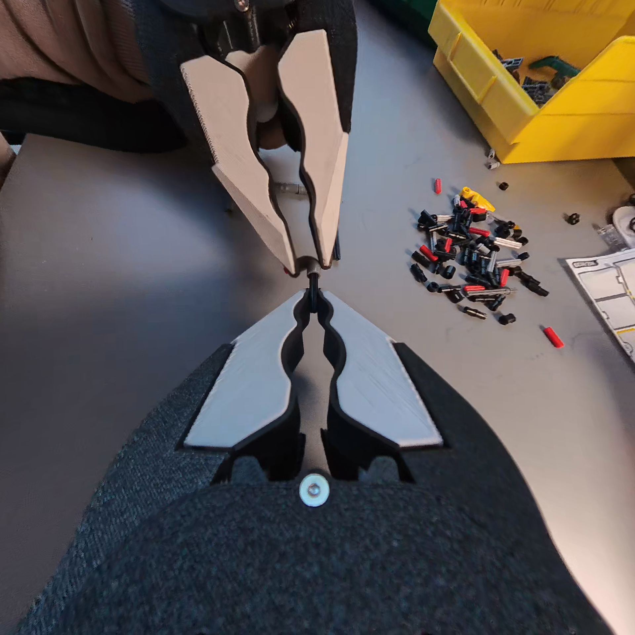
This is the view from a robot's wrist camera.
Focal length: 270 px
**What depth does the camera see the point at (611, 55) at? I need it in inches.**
7.4

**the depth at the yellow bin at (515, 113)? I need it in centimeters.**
23.6

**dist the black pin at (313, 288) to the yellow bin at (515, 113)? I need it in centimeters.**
26.2

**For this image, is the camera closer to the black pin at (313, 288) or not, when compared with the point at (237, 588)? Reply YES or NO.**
NO

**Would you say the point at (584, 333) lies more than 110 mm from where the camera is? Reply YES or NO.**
YES

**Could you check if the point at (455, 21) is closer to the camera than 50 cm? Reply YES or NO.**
YES

